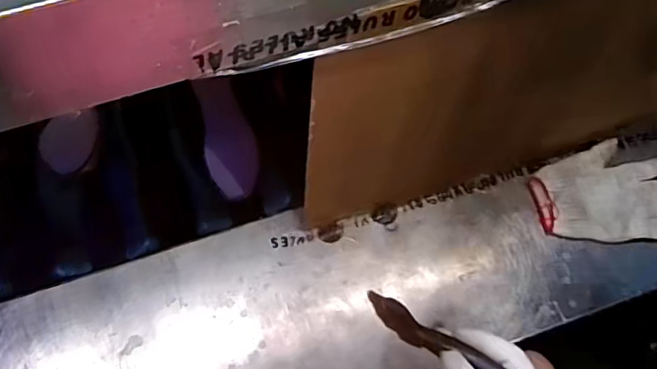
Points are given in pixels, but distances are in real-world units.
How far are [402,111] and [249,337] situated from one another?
1.101ft

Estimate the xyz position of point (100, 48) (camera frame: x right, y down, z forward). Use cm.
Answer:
(-27.8, -16.6, 62.6)

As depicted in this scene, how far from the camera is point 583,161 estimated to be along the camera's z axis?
726 mm

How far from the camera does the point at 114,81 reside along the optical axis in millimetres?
648

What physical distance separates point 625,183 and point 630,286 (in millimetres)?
133

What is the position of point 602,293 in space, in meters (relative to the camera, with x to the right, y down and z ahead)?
(0.325, 0.131, 0.677)

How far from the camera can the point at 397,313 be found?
0.423 meters

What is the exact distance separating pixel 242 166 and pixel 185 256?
0.160m

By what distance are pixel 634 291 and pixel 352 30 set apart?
51.2 cm

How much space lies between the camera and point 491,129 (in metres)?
0.680

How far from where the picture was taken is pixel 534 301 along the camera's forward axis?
2.171ft

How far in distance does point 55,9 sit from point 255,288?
41.2cm

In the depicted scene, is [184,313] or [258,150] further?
[258,150]

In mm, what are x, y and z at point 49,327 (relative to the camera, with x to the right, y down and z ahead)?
(-321, 165, 588)

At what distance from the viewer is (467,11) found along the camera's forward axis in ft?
1.359

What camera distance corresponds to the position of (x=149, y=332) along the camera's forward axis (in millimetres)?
599

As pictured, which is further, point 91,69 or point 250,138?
point 250,138

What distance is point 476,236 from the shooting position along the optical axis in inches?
27.19

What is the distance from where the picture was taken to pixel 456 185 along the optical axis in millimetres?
716

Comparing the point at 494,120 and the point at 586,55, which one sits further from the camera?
the point at 494,120

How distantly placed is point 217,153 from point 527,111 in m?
0.398
